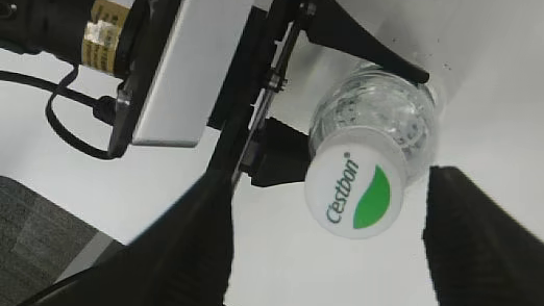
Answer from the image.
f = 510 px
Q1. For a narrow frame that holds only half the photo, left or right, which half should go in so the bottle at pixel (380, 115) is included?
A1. right

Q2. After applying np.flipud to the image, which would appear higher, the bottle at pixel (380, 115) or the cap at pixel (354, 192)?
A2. the cap

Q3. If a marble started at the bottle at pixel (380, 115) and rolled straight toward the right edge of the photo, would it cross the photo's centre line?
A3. no

